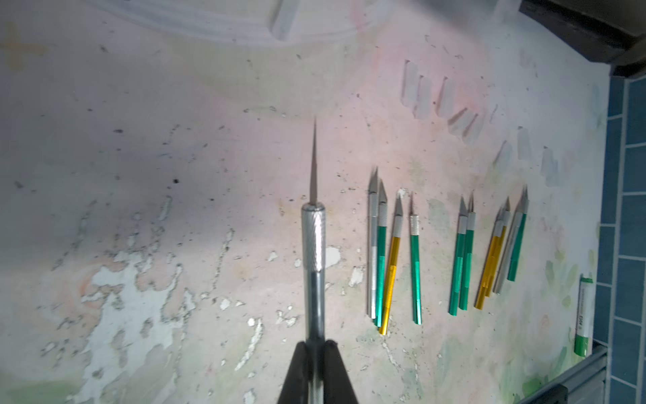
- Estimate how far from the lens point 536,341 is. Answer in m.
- It's about 0.37 metres away.
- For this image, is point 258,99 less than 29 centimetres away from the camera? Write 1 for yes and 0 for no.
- 1
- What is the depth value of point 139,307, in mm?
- 148 millimetres from the camera.
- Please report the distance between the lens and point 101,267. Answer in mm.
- Somewhere near 139 millimetres.
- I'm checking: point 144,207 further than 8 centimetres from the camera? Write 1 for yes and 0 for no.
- 1
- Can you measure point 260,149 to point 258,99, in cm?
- Around 4 centimetres, point to point.
